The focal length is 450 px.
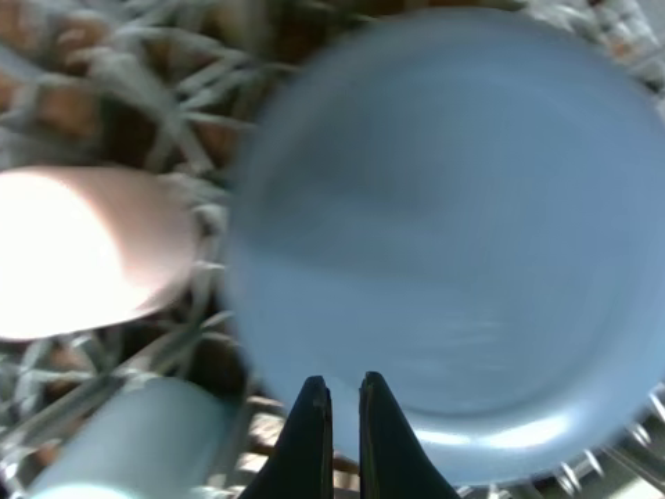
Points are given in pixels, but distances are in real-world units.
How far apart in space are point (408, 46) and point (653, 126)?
3.92 inches

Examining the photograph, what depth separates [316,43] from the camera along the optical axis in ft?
0.805

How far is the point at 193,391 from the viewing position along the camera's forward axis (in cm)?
24.0

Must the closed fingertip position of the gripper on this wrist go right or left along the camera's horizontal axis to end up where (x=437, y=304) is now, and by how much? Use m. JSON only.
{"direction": "right", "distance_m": 0.035}

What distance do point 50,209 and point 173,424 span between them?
115 mm

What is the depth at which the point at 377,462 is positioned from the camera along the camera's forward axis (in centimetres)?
6.5

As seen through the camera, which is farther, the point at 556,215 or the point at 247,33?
the point at 247,33

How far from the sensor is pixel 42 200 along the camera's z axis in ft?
0.488

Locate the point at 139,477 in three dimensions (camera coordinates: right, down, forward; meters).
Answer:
(-0.075, 0.089, 0.178)

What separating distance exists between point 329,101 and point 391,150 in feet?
0.096

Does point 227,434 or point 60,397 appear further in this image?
point 60,397

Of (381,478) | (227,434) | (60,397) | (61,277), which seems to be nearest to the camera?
(381,478)

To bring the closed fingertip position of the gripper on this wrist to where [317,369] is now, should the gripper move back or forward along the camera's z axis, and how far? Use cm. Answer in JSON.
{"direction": "forward", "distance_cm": 7.5}

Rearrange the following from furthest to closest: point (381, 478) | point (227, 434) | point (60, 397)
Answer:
point (60, 397) > point (227, 434) > point (381, 478)

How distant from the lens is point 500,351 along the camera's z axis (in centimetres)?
16.8

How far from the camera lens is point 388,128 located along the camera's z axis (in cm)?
16.5

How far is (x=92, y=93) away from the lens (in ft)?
0.788

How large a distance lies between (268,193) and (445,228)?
0.067 m

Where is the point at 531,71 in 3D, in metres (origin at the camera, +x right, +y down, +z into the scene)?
(0.074, -0.066, 0.162)

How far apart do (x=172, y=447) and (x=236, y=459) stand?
3.2 centimetres

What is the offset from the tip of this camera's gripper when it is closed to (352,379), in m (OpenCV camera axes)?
(0.003, 0.014, 0.075)

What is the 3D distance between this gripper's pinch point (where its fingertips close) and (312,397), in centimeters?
1.5

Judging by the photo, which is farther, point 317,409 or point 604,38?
point 604,38

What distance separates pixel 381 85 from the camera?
0.164 m

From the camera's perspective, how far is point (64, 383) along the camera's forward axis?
25.2 cm

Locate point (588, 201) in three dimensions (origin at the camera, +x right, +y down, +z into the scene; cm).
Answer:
(9.7, -1.8, 16.5)

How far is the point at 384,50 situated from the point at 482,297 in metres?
0.099
